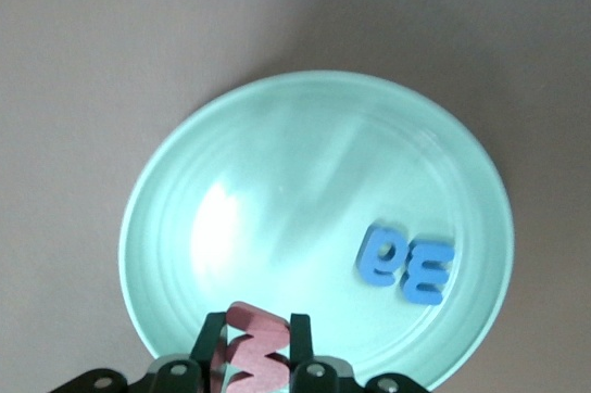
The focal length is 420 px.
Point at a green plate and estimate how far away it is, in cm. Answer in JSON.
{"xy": [254, 205], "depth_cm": 22.7}
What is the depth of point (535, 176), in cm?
23.0
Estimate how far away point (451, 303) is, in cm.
23.9
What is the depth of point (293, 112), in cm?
20.7
